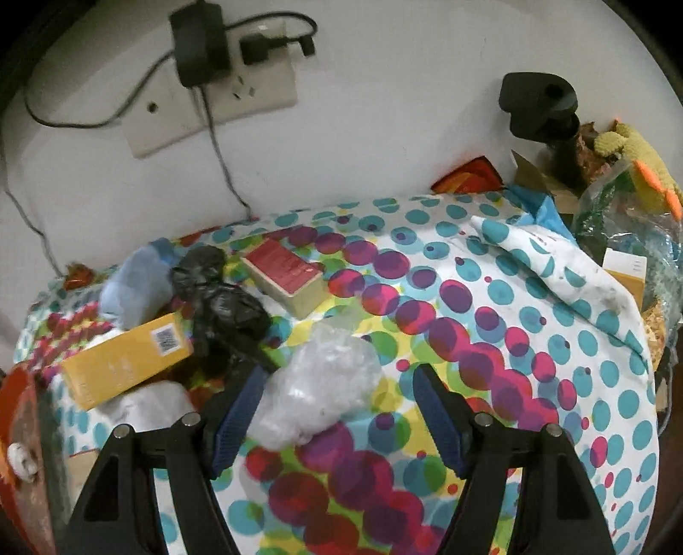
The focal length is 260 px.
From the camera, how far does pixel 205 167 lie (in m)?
0.212

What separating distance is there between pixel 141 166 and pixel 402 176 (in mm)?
277

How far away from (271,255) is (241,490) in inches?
6.28

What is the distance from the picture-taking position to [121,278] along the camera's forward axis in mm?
156

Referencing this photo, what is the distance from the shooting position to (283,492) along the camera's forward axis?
113 millimetres

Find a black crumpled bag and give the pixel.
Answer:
(222,308)

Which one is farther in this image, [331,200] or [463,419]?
[331,200]

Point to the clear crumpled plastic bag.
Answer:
[325, 393]

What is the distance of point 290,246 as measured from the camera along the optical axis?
0.232 metres

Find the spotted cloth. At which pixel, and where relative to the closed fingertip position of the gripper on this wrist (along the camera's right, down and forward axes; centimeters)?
(534, 333), offset (14.3, -0.8, 2.2)

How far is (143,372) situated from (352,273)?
6.42 inches

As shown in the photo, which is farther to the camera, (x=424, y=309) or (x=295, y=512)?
(x=424, y=309)

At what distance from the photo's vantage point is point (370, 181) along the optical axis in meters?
0.252

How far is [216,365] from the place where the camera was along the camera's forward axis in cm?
15.4

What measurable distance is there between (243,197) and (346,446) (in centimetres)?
24.3

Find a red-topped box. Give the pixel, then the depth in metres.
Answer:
(286, 278), 0.170 metres

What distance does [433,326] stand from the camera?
0.166 m

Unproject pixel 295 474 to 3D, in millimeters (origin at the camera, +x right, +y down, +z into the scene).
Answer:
(-23, 99, 120)

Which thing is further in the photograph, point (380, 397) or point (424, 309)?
point (424, 309)

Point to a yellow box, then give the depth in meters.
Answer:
[128,361], 0.109 meters

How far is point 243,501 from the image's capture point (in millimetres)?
110

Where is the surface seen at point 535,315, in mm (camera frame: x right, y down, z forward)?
(152, 15, 159)
